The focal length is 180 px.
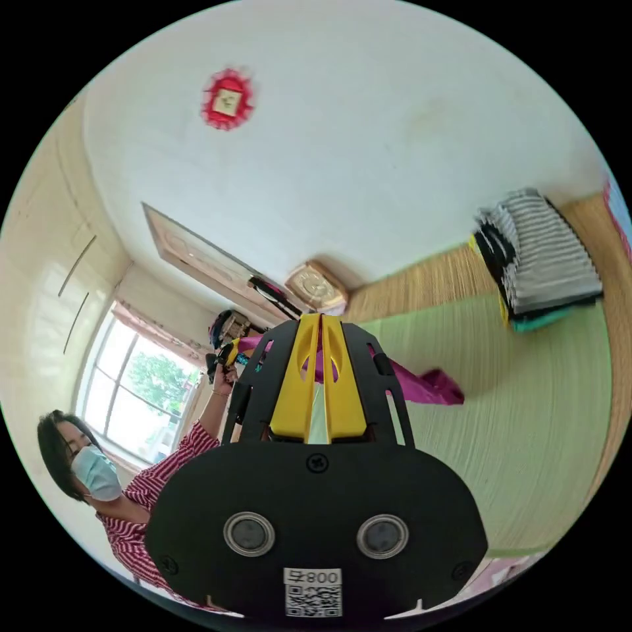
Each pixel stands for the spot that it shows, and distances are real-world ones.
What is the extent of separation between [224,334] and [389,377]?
2290 mm

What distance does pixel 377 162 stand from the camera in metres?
0.456

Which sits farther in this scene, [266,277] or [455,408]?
[266,277]

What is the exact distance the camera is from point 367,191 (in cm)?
56.5

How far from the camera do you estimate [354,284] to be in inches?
42.79

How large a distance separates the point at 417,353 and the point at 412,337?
73mm

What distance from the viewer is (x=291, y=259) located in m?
1.063

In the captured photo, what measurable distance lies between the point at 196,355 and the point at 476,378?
9.893 ft

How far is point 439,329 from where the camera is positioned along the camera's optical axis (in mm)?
552

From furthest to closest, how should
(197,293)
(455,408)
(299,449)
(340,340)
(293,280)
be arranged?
(197,293) > (293,280) > (455,408) > (340,340) > (299,449)

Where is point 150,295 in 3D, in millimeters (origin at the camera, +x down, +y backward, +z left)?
(-394, -2186, 2540)

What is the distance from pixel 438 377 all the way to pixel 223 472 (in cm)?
58.3

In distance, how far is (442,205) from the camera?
1.610 feet

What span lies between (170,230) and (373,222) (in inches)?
62.17

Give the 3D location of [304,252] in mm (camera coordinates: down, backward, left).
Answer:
(-379, -979, 52)

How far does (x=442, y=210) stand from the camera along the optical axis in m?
0.508

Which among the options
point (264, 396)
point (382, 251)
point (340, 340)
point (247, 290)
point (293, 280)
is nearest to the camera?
point (264, 396)

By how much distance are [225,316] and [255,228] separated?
1.508 meters

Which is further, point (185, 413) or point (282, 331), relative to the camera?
point (185, 413)

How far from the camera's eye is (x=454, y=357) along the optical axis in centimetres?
46.3

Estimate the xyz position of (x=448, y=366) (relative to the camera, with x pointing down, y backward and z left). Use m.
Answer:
(0.137, -0.468, -0.411)

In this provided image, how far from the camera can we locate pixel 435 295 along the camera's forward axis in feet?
2.031

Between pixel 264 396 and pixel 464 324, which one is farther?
pixel 464 324
